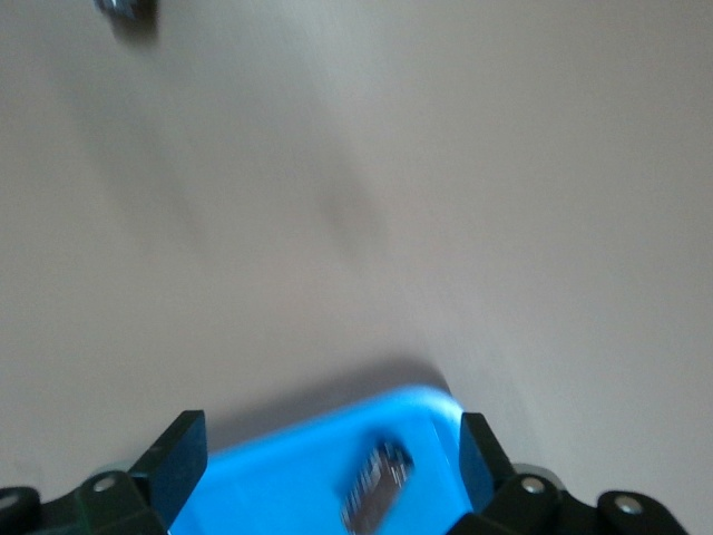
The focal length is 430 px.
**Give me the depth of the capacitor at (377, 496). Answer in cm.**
28.9 centimetres

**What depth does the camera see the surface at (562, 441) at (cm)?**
31.3 centimetres

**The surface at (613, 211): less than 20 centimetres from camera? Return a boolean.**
false

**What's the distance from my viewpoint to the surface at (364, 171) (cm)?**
28.8 centimetres

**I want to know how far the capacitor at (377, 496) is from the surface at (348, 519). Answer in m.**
0.029 metres

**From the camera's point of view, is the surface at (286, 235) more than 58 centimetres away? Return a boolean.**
false

